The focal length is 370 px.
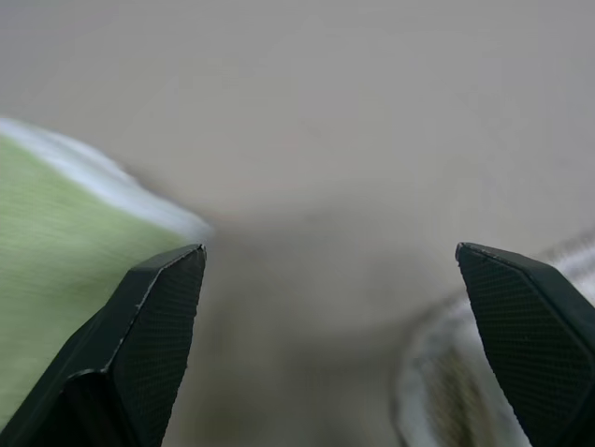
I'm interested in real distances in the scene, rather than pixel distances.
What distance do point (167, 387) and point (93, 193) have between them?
3.38 inches

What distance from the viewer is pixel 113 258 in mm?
130

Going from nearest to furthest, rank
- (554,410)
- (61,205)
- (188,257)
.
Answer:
1. (554,410)
2. (188,257)
3. (61,205)

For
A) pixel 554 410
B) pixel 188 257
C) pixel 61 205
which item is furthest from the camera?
pixel 61 205

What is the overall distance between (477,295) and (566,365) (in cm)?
3.3

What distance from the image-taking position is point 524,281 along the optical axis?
0.240 ft

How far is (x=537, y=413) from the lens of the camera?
69 mm

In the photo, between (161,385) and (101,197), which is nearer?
(161,385)

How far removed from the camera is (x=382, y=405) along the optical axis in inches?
4.81

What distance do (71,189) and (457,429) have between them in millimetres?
155

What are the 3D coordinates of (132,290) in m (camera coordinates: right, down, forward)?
(-0.031, 0.013, 0.070)

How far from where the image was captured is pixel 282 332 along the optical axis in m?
0.129

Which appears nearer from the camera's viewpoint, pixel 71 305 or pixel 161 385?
pixel 161 385

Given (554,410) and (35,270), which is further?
(35,270)

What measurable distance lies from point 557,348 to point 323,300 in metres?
0.084

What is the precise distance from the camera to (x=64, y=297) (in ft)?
0.396

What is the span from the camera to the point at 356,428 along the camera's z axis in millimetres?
117

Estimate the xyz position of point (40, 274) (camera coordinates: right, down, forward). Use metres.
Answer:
(-0.084, 0.017, 0.119)

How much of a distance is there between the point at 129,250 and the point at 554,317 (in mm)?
126

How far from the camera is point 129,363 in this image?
6.1 cm

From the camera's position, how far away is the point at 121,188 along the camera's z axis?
136 mm

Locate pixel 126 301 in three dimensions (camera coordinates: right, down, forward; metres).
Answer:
(-0.031, 0.014, 0.067)

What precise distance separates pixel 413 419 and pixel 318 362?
0.036 meters
